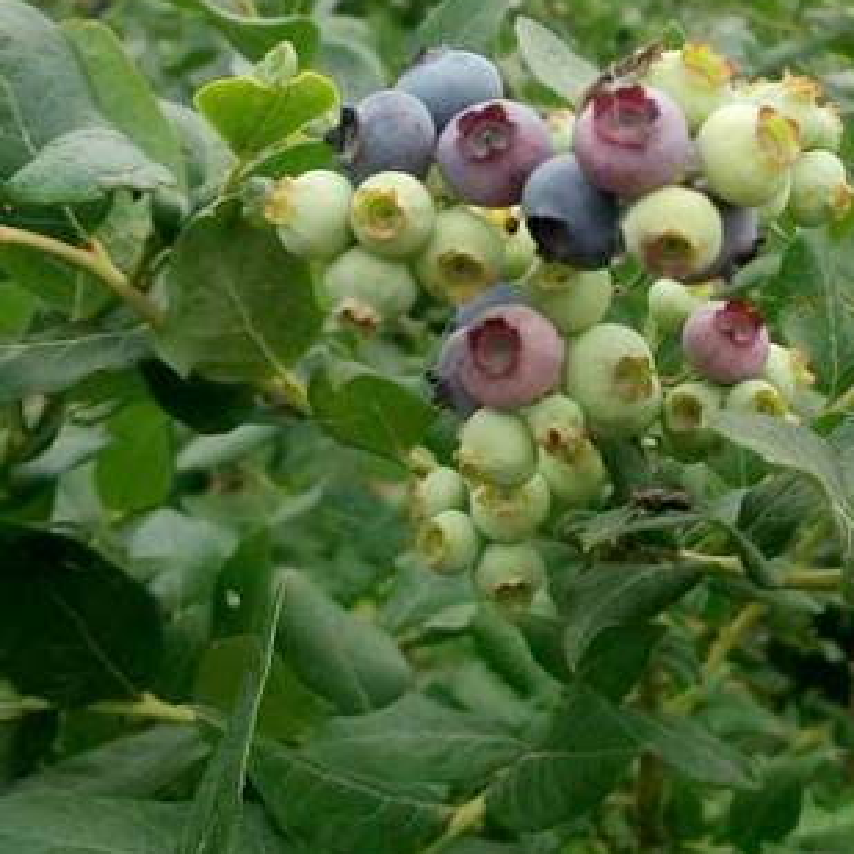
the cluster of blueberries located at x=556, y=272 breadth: 3.2 inches.
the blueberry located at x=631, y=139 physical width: 0.7 inches.
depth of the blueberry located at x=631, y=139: 14.6 inches.
